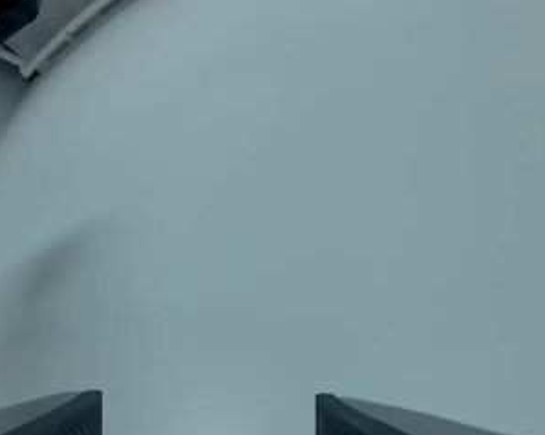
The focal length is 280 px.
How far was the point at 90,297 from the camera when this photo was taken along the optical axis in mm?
206

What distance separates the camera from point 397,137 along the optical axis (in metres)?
0.189

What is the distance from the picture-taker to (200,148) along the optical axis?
249mm

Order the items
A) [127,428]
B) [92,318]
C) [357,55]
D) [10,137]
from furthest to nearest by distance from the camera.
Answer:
[10,137]
[357,55]
[92,318]
[127,428]

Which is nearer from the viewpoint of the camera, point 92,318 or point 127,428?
point 127,428

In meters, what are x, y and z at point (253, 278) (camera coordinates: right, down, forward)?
(-0.011, 0.038, 0.169)

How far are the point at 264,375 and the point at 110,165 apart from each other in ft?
0.965

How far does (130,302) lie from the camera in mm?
189

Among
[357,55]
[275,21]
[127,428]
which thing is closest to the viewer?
[127,428]

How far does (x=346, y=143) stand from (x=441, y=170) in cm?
6.4

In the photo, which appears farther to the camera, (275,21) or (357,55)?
(275,21)

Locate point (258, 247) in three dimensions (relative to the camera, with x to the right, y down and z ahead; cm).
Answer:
(-0.8, 1.9, 18.0)

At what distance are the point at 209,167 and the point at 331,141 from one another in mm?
100

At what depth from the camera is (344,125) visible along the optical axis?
0.682 feet

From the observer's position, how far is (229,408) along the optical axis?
0.132 m

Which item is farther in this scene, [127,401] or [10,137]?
[10,137]

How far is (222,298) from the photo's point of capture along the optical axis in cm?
16.8

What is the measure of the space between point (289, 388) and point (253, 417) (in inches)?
1.04

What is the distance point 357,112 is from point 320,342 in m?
0.164

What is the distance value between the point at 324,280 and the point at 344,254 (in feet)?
0.061

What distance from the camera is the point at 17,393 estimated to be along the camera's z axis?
17.7 centimetres

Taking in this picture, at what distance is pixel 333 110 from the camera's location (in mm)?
219

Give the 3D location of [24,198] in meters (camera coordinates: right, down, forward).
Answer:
(-0.444, -0.053, 0.380)
